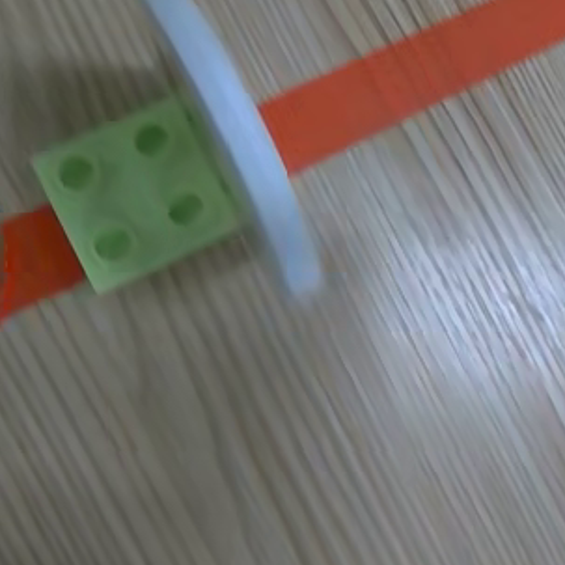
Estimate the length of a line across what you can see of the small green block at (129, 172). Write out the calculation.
Real span: about 3.3 cm
Endpoints: (107, 123), (171, 264)
Apparent span = sqrt((171 - 107)^2 + (264 - 123)^2) = 155 px
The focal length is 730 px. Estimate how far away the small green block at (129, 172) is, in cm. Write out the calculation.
Depth = focal length * real span / apparent span = 730 * 3.3 / 155 = 15.5 cm
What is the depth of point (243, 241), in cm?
17.7
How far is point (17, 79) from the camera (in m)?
0.171
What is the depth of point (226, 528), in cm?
16.7
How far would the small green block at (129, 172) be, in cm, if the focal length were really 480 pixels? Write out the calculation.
Depth = focal length * real span / apparent span = 480 * 3.3 / 155 = 10.2 cm
